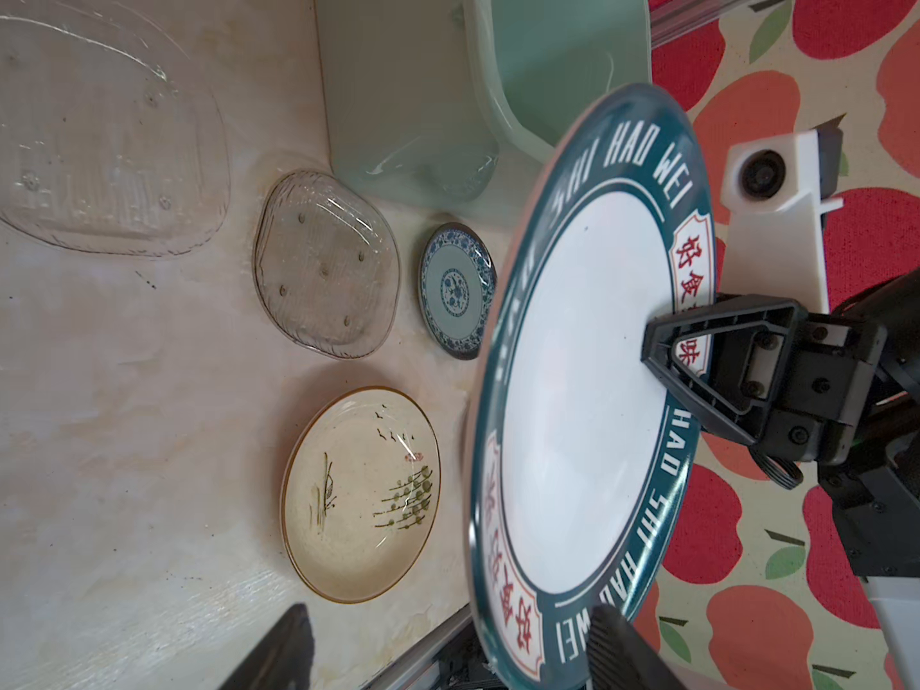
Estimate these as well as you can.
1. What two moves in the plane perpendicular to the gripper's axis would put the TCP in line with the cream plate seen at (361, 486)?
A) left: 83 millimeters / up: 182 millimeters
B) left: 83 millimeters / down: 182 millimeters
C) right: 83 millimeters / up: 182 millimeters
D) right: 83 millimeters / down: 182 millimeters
B
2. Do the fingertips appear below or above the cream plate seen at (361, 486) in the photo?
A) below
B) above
A
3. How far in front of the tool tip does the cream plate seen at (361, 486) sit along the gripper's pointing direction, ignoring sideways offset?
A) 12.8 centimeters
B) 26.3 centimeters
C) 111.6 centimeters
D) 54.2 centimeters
B
